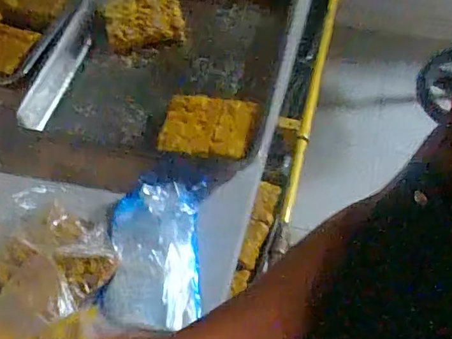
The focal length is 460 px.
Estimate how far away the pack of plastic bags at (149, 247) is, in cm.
61.1
